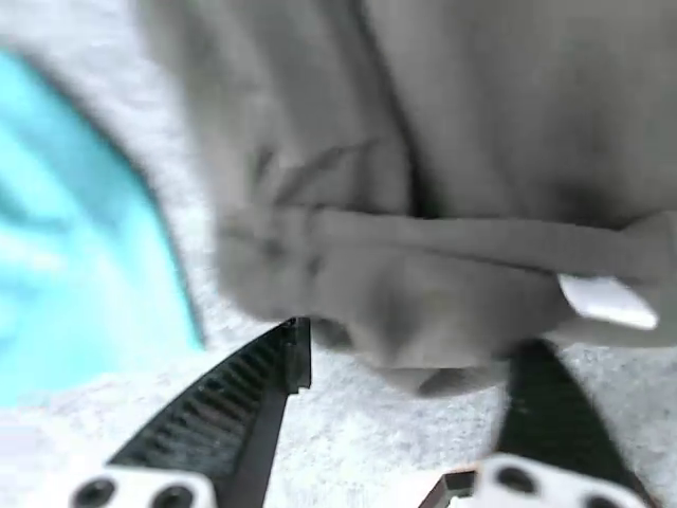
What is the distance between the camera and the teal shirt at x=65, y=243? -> The camera is 11 cm from the teal shirt at x=65, y=243.
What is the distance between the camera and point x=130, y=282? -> The camera is 13 cm from point x=130, y=282.
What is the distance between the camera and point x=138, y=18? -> The camera is 10 cm from point x=138, y=18.
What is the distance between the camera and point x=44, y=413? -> The camera is 16 cm from point x=44, y=413.
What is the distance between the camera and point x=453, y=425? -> The camera is 17 cm from point x=453, y=425.
